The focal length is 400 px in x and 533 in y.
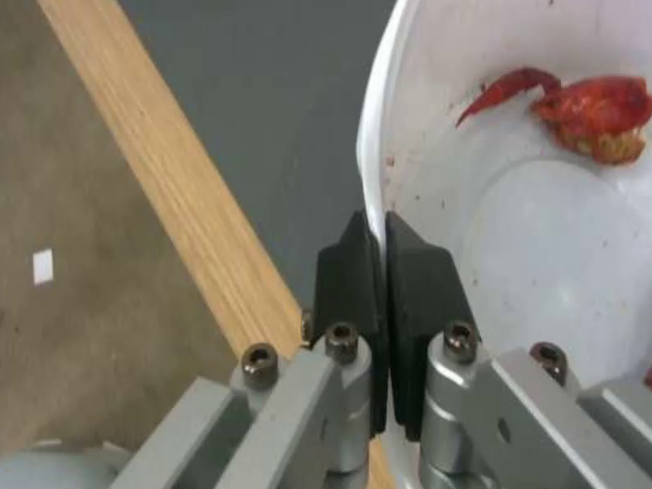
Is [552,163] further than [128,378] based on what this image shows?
No

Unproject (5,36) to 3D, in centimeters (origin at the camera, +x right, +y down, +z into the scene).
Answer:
(-93.4, -45.5, 120.5)

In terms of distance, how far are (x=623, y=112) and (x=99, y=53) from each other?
285 millimetres

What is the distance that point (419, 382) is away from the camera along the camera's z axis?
0.095 meters

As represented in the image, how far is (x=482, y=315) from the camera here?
19.3cm

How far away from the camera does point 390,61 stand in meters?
0.125

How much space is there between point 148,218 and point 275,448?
113.8cm

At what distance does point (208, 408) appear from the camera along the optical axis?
0.077 m

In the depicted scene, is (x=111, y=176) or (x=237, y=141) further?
(x=111, y=176)

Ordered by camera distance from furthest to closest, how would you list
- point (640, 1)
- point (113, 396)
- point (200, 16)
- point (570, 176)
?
point (113, 396), point (200, 16), point (570, 176), point (640, 1)

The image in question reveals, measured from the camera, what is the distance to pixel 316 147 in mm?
223

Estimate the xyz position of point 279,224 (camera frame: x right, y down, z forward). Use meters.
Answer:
(-0.024, -0.008, 0.214)

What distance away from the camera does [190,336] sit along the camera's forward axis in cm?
103.6

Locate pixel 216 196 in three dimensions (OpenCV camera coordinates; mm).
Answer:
(-59, -19, 219)

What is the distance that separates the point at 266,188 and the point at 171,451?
0.516 ft

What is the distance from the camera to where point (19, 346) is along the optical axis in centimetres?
105.0

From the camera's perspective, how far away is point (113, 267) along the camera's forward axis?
107.5 centimetres

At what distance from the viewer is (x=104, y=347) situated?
1.041m

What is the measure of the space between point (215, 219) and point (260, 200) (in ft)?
0.081

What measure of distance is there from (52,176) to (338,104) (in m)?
1.173

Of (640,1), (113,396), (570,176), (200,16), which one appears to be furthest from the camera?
(113,396)

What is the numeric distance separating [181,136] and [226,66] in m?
0.040
